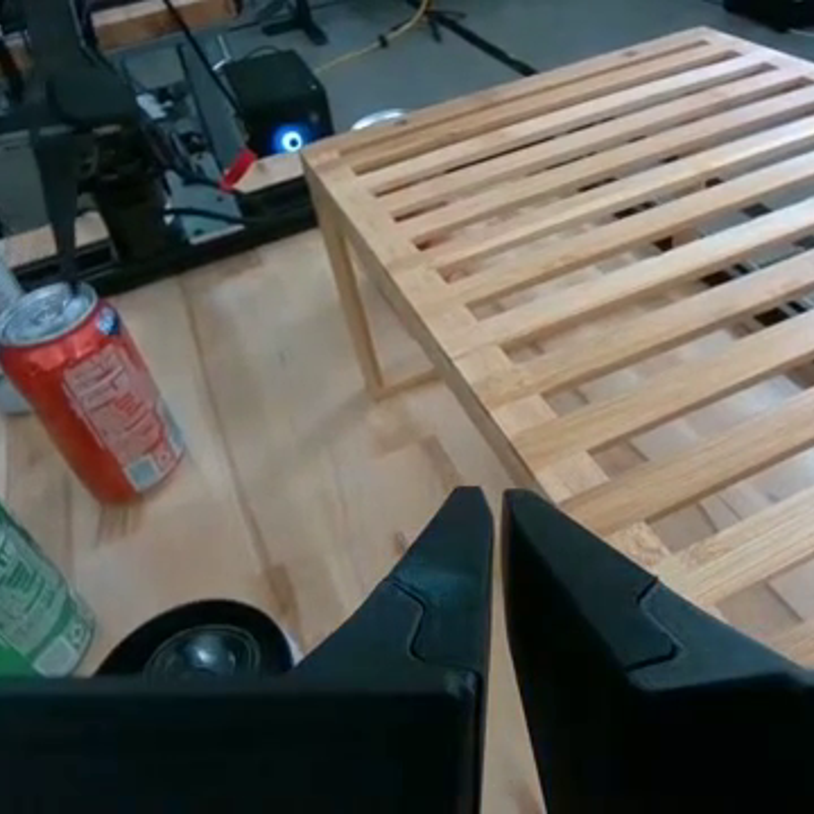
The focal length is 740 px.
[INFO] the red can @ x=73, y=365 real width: 62 millimeters.
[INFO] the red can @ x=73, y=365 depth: 382 millimeters.
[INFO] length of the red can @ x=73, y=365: 130 millimeters.
